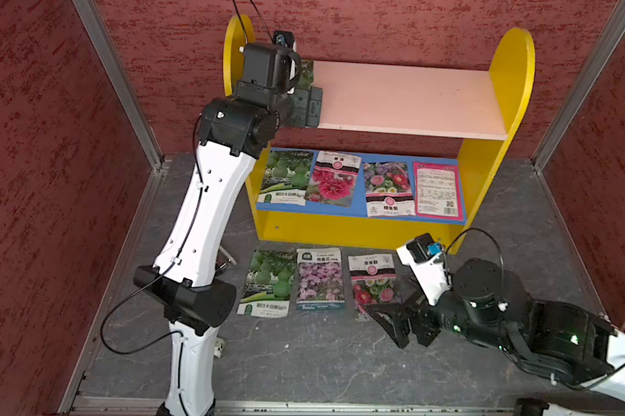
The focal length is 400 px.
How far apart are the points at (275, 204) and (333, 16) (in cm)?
45.4
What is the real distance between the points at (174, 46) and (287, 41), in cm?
48.4
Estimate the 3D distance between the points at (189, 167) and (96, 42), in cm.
40.4
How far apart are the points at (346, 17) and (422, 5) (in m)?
0.173
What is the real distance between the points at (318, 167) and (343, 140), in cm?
24.4
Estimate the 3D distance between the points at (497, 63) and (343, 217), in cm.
46.7
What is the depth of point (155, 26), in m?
0.943
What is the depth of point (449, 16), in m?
0.917
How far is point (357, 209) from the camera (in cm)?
93.8
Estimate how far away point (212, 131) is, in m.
0.509
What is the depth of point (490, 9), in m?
0.908
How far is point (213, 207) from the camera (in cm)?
49.9
